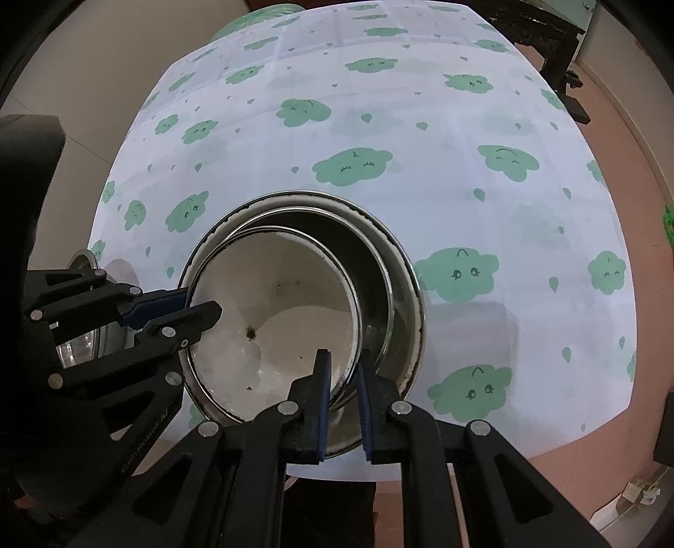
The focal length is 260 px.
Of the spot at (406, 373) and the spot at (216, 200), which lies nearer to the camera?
The spot at (406, 373).
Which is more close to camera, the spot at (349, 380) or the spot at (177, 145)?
The spot at (349, 380).
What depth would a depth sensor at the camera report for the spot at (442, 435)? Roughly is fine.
7 centimeters.
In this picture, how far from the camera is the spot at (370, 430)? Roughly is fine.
7 centimeters.
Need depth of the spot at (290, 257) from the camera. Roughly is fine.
15 centimeters.
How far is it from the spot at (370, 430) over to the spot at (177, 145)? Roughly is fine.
41 centimeters.
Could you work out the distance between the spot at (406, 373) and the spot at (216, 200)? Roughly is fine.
25 centimeters.
